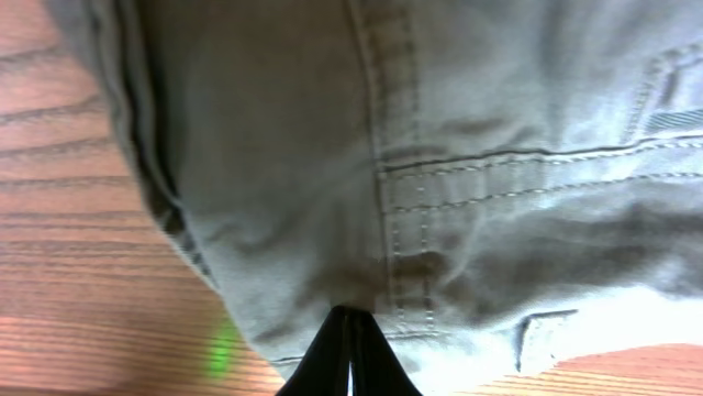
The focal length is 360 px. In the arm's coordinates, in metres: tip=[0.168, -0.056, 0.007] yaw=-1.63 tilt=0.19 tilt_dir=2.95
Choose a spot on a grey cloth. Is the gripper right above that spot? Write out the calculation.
Grey cloth: pixel (419, 161)
Where the gripper would land: (351, 274)
Gap right in the picture: about 0.017 m
Gap up in the picture: about 0.039 m
Picture right, in the arm's axes = (cos(yaw), sin(yaw)) = (cos(-1.63), sin(-1.63)) = (-0.059, -0.998)
Picture up, in the arm's axes = (-sin(yaw), cos(yaw)) = (0.998, -0.059)
Move = gap right * picture right + gap up * picture up = 0.017 * (-0.059, -0.998) + 0.039 * (0.998, -0.059) = (0.038, -0.019) m
Target = tip + move = (0.168, -0.056) + (0.038, -0.019) = (0.206, -0.075) m
Length of the move = sqrt(0.038^2 + (-0.019)^2) = 0.042 m
Lined up (within 0.02 m)? 0.042 >= 0.02, so no
